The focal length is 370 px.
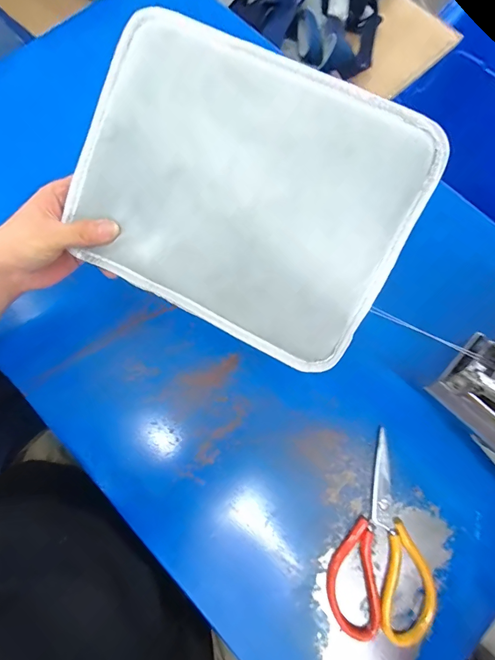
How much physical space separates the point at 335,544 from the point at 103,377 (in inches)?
12.15

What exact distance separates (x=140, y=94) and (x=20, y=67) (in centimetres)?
37.0

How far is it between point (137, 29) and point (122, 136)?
89mm

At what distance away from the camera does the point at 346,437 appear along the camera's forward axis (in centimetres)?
40.6

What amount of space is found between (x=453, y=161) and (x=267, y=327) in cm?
103.3

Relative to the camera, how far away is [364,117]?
296 mm

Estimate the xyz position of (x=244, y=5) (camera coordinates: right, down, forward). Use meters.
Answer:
(-0.005, -0.564, 0.636)

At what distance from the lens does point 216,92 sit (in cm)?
31.1

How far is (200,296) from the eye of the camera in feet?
1.090

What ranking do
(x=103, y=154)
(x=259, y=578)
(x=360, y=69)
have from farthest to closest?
(x=360, y=69)
(x=259, y=578)
(x=103, y=154)

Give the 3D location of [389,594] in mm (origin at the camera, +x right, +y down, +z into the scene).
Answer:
(139, 261, 362)

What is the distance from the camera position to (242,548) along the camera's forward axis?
38.0 centimetres

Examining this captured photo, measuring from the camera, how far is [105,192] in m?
0.337

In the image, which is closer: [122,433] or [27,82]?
[122,433]

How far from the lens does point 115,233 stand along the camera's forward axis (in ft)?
1.117

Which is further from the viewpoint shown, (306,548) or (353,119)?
(306,548)

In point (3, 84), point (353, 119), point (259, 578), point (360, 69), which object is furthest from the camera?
point (360, 69)

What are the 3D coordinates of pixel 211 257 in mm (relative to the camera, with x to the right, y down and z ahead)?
(-32, -65, 326)

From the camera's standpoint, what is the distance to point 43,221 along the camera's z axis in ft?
1.134

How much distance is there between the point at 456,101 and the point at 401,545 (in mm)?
1058

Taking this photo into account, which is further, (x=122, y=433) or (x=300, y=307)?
(x=122, y=433)

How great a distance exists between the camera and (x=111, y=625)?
279 millimetres

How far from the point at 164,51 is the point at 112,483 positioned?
41.9 centimetres
